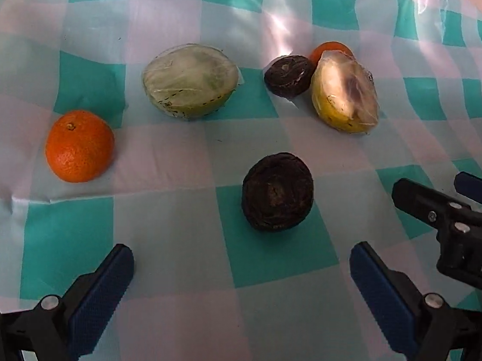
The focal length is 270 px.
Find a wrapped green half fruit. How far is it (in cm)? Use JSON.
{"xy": [190, 82], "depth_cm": 15.5}
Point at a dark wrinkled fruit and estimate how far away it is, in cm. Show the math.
Location: (277, 197)
Edge pixels: (277, 153), (277, 231)
Size in pixels = 231 - 153 = 78 px
Actual size ≈ 3.8 cm
Depth = focal length * actual size / size in pixels = 270 * 3.8 / 78 = 13.2 cm
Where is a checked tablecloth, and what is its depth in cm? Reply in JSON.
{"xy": [270, 319], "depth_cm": 10.6}
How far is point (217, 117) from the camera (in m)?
0.182
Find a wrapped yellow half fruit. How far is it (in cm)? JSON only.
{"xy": [345, 97], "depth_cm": 17.0}
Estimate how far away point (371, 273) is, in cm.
8.6
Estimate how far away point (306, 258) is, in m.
0.128
